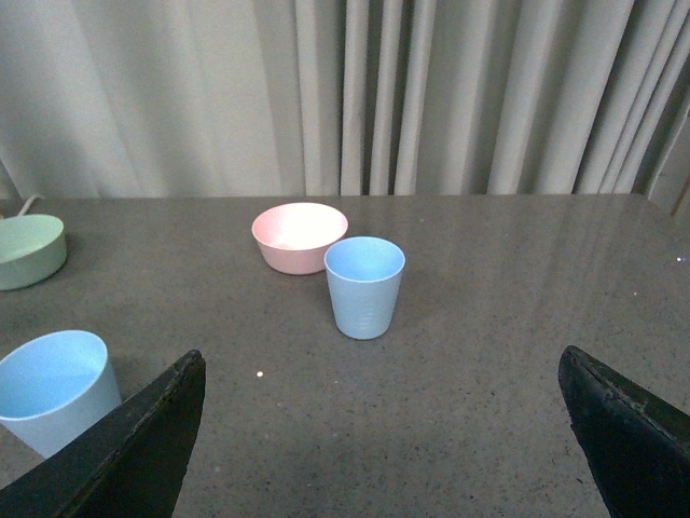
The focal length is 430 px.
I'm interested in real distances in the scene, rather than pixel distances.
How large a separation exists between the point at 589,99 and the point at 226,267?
0.571 metres

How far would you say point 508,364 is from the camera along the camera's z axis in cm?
40.8

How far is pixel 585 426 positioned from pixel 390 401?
0.294 meters

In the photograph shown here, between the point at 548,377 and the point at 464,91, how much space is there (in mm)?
440

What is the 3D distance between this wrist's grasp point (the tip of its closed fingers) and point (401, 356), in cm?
32.6

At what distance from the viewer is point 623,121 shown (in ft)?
2.114

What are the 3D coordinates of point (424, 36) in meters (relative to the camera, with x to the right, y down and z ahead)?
(0.106, -0.305, 0.571)

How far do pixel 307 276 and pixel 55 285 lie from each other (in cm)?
30.8

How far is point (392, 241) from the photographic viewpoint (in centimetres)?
60.9

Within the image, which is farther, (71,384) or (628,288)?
(628,288)

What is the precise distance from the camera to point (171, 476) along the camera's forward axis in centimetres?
8.3

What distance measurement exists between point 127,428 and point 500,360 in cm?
39.2

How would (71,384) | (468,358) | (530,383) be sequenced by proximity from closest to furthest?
(71,384)
(530,383)
(468,358)

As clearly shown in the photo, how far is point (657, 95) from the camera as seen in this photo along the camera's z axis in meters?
0.621

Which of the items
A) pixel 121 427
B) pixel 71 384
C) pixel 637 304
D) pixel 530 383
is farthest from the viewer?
pixel 637 304

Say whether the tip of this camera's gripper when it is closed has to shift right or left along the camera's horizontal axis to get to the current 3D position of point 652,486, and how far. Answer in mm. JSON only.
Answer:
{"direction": "right", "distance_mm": 45}

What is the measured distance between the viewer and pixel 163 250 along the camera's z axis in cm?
58.8

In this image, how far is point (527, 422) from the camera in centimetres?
35.2

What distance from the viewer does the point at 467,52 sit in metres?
0.608

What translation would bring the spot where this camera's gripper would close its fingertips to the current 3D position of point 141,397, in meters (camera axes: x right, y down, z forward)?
(-0.046, 0.002, -0.021)

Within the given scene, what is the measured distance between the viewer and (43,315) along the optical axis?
47.2cm

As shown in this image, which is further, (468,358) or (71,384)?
(468,358)

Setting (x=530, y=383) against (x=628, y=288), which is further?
(x=628, y=288)

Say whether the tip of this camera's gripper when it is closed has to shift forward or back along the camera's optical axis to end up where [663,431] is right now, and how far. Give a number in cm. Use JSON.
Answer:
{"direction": "back", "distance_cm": 3.0}

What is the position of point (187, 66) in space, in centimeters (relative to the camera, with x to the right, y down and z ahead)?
(-23.0, -28.8, 62.0)

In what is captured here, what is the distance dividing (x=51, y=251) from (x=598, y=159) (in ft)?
2.656

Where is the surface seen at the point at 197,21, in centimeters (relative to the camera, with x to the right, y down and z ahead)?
(-20.3, -33.4, 58.5)
